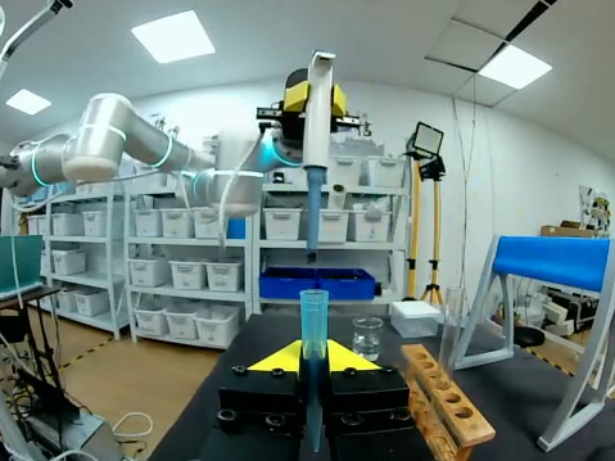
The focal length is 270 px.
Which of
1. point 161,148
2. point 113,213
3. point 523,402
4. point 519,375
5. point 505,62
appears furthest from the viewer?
point 113,213

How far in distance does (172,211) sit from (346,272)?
61.78 inches

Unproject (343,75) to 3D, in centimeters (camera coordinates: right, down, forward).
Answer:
(35.0, -158.3, 241.9)

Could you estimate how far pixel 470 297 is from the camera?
8.086ft

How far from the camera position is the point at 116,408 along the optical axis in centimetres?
102.2

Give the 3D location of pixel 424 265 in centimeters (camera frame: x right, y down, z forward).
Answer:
(113.0, 32.6, 244.3)

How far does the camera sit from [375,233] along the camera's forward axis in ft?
6.44

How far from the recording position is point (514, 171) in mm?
2471

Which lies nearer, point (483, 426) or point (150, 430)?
point (483, 426)

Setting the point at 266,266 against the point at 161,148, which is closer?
the point at 161,148

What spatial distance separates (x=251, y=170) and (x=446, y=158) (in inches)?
101.51

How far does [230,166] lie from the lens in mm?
494

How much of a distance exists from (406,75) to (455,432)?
2.87 m

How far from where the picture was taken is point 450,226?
97.41 inches

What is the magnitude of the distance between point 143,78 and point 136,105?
0.52 meters

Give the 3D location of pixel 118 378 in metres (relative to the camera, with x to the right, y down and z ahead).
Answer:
(-1.347, 1.009, 1.352)

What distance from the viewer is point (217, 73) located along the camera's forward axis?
2.33 metres

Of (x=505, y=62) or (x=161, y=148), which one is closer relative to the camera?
(x=161, y=148)

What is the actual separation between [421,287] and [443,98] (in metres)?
2.08

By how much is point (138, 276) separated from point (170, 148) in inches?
71.76

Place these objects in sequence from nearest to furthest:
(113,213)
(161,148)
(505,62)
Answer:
1. (161,148)
2. (505,62)
3. (113,213)

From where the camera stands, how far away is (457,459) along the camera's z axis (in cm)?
16.1

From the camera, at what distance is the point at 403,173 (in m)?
1.97
